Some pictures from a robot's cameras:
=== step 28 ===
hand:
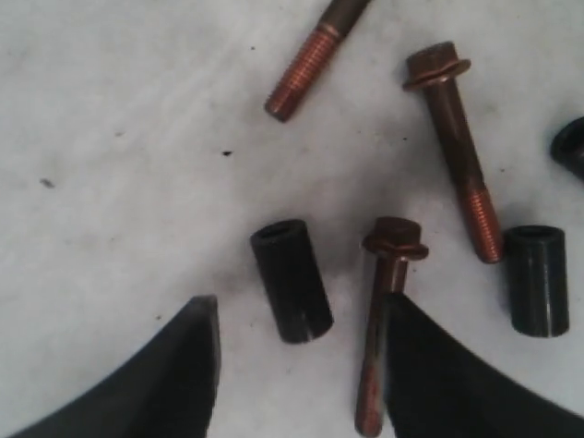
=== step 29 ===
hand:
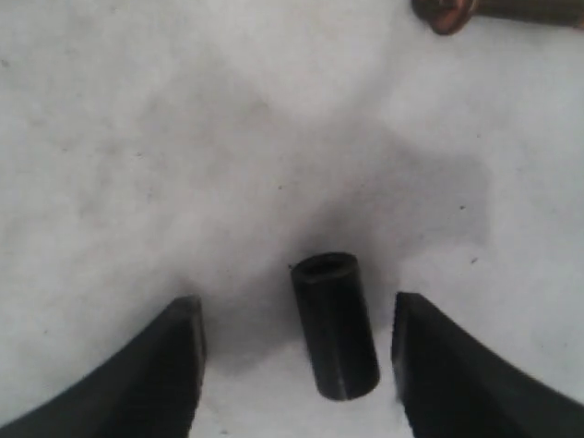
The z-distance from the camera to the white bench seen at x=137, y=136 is 4 in.
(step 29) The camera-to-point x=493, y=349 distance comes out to 6 in.
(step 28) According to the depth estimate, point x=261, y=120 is 5 in from the camera.
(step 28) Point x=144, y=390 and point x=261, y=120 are 3 in apart.
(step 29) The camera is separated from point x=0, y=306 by 4 in.
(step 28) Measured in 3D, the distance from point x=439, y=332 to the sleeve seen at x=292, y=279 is 2 in.
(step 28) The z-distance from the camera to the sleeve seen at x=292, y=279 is 5 in.
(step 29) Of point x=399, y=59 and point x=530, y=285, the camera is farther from point x=530, y=285.
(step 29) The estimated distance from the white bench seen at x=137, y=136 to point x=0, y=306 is 2 in.
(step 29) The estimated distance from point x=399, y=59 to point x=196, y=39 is 2 in.
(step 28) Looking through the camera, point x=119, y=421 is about 3 in away.
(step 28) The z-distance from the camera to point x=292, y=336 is 5 in.
